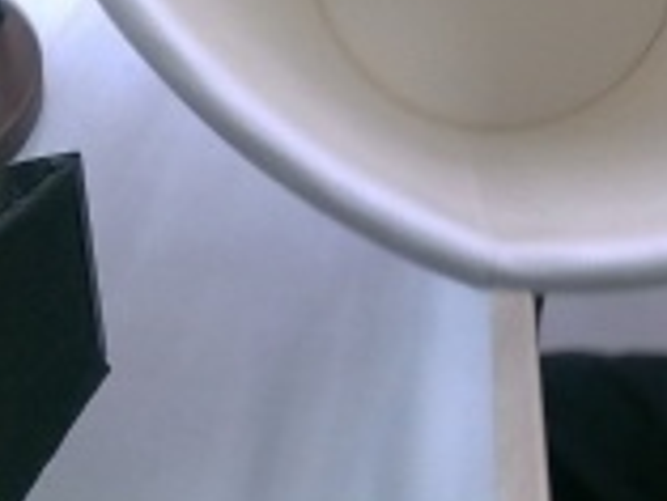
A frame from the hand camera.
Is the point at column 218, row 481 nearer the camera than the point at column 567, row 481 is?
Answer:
Yes.
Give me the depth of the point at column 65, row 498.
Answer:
18.8 centimeters or so.
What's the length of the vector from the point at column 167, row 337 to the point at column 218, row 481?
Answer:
Roughly 3.7 centimeters.
